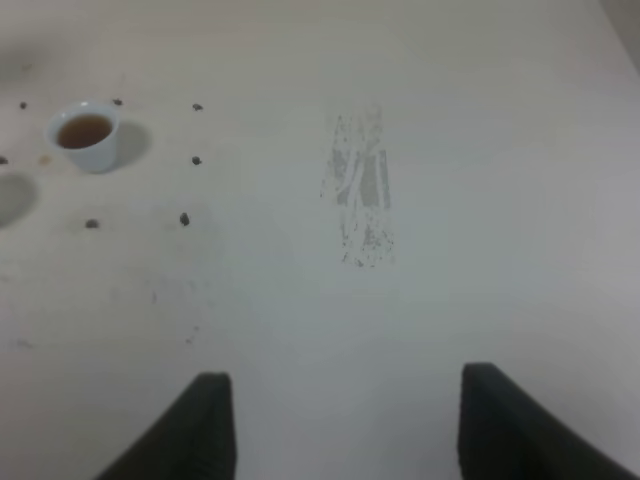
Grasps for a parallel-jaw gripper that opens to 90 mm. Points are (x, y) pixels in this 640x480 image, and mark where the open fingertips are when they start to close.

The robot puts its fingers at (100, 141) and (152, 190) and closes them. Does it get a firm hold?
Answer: No

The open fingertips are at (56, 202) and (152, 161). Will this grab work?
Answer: No

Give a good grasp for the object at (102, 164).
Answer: [[43, 166], [139, 134]]

